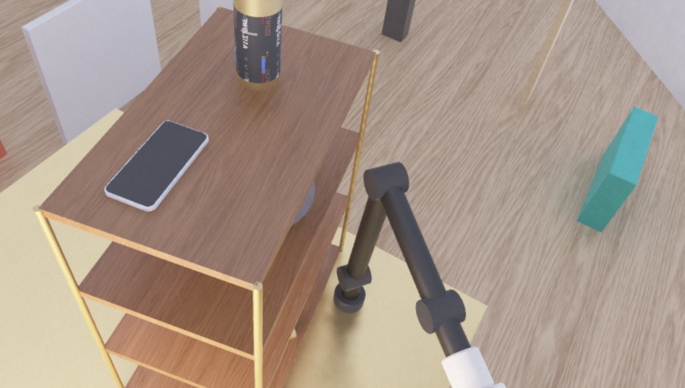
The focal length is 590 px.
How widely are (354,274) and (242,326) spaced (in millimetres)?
417

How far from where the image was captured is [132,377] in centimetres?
118.0

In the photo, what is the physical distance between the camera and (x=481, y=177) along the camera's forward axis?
288.0cm

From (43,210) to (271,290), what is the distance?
34.0cm

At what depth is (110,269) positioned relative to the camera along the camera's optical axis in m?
0.895

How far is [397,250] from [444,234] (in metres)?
0.248

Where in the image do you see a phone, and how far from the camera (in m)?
[157, 166], 0.774 m

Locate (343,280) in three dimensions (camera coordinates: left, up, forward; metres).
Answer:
(-0.003, -0.187, 1.263)

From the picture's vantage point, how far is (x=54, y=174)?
59.54 inches

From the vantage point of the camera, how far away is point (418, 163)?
2.895 metres

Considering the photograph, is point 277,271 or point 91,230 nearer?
point 91,230

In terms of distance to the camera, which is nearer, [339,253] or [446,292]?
[446,292]

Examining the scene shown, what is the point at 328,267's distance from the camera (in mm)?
1399

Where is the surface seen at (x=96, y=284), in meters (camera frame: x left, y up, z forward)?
(0.368, -0.135, 0.877)

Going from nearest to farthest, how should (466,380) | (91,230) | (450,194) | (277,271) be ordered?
1. (91,230)
2. (466,380)
3. (277,271)
4. (450,194)

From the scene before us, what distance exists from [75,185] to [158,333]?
1.281 ft

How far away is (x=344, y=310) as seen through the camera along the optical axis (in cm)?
133.3

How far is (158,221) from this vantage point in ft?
2.385
